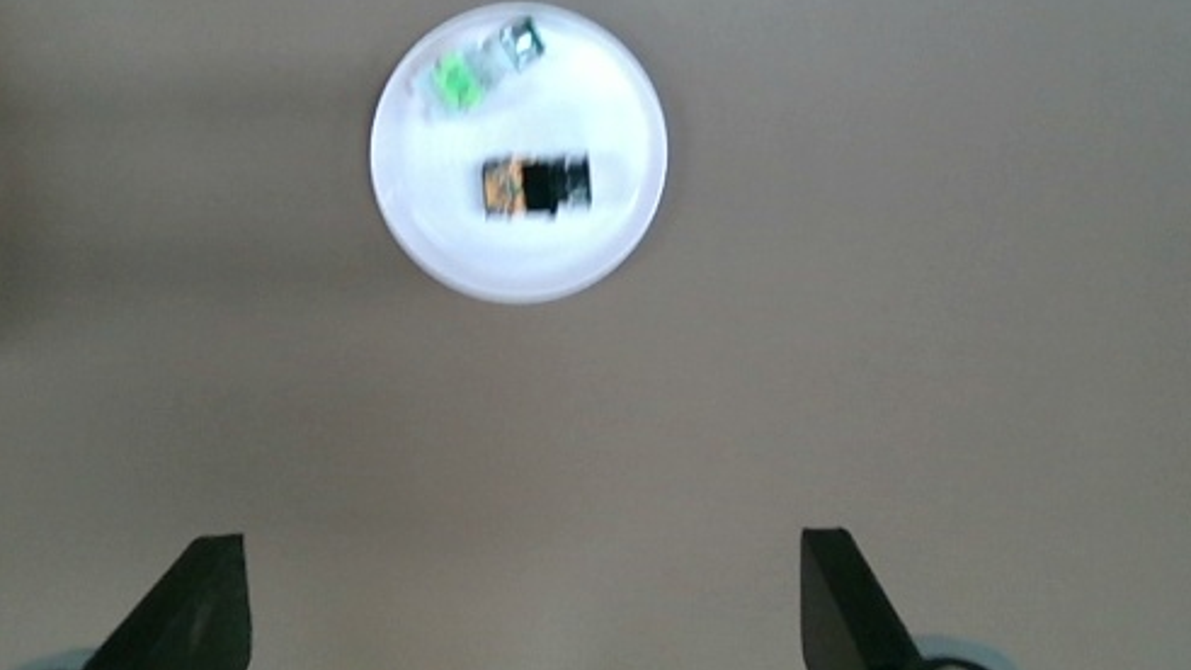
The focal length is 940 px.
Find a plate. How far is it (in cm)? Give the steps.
Pixel: (583, 100)
Edges: (519, 3), (519, 302)
Span in the image = 302 - 3 = 299 px
Real span ~ 18.9 cm
Distance = focal length * real span / span in the image = 940 * 18.9 / 299 = 59.4 cm
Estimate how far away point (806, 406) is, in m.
0.65
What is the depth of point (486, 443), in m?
0.64
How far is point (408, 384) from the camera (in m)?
0.63
